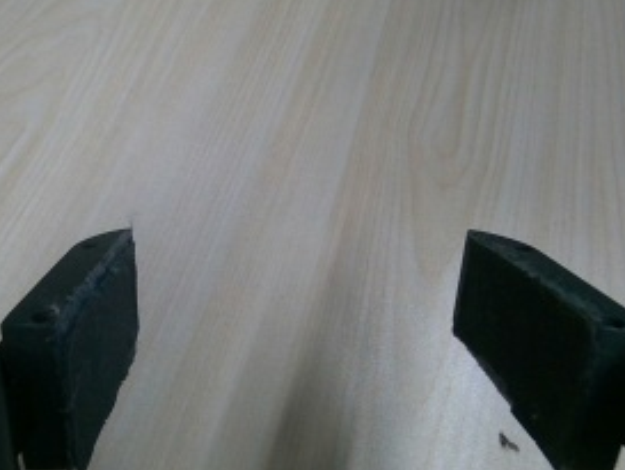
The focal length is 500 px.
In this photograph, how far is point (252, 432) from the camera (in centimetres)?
14.2

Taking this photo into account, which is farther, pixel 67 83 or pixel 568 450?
pixel 67 83

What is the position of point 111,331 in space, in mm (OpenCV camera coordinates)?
(-35, 17, 82)

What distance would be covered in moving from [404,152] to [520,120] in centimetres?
5.3

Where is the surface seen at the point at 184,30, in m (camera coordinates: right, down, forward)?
(-0.058, -0.092, 0.217)

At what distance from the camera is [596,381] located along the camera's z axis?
0.243 ft

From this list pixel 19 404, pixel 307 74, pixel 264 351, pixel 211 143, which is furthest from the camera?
pixel 307 74

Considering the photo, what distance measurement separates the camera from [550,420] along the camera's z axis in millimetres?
81

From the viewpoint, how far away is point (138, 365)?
147mm

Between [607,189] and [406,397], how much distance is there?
11.4 centimetres

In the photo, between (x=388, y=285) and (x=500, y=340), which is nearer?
(x=500, y=340)

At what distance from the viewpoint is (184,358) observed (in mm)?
149

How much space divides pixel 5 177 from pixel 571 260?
0.204m

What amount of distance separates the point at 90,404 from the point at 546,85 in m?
0.217

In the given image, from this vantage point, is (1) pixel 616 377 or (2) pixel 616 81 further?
(2) pixel 616 81

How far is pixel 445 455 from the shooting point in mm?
146

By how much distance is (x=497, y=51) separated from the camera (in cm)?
22.9

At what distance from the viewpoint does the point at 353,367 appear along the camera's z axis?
0.155 m

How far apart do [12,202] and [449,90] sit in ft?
0.584

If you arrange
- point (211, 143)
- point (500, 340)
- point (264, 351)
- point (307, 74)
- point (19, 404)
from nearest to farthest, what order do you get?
1. point (19, 404)
2. point (500, 340)
3. point (264, 351)
4. point (211, 143)
5. point (307, 74)

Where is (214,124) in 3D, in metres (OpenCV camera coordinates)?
(-0.039, -0.044, 0.193)

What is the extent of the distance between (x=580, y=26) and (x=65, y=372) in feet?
0.861

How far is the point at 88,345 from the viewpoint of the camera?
7.3 centimetres
